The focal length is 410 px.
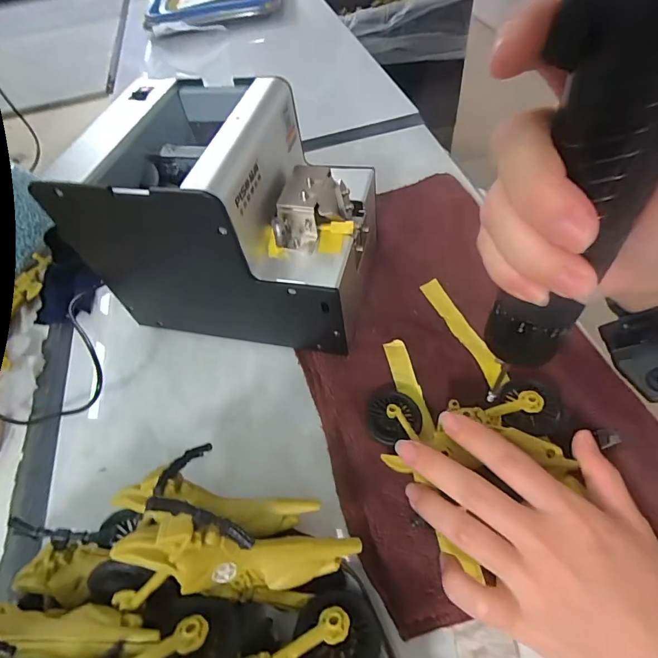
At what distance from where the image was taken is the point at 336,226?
0.275m

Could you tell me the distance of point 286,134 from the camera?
284mm

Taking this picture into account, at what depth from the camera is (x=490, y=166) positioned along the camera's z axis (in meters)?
1.656

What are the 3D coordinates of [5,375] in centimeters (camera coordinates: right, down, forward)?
(-25.2, 3.6, 32.0)

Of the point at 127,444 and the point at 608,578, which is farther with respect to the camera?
the point at 127,444

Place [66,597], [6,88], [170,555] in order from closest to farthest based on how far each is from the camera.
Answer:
[170,555]
[66,597]
[6,88]

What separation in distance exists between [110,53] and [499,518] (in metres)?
0.954

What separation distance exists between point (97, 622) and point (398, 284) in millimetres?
282

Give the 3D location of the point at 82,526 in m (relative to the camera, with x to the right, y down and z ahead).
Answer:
(-0.157, 0.126, 0.263)

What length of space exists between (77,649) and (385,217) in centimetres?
36.2

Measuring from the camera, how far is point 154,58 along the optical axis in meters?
0.691

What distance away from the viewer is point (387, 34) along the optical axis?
99.8cm

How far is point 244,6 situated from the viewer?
0.722m

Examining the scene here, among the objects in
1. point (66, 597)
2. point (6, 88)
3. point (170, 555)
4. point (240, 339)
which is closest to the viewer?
point (170, 555)

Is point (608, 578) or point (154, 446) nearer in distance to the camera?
point (608, 578)

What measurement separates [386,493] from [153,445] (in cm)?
16.6

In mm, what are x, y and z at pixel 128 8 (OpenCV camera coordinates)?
(-421, -673, 864)

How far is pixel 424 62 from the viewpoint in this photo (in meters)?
1.066

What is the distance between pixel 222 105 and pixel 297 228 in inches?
4.37

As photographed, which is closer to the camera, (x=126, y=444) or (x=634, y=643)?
(x=634, y=643)

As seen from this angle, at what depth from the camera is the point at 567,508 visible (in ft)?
0.645

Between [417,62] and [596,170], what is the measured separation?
1146 millimetres

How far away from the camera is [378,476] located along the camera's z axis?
0.253 m
